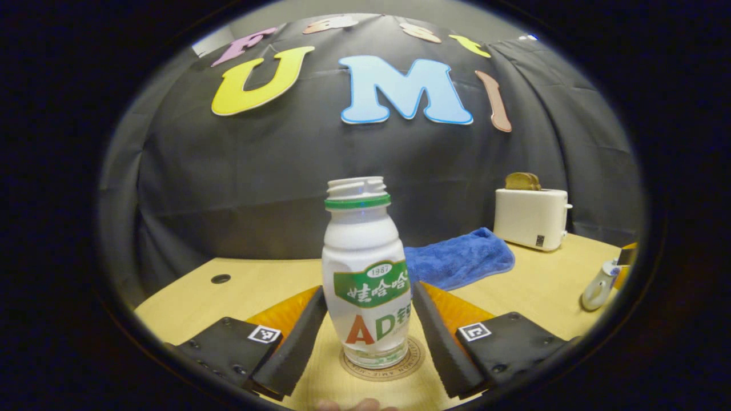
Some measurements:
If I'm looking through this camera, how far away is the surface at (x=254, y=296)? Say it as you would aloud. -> eleven inches
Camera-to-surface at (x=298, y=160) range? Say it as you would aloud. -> sixteen inches
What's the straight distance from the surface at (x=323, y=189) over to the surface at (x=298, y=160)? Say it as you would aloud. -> four inches
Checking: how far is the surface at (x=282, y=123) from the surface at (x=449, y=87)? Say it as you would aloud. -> twenty inches
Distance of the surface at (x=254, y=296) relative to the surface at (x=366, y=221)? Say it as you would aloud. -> thirteen inches
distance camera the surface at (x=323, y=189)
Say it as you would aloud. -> seventeen inches
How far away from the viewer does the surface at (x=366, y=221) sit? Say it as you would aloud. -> four inches
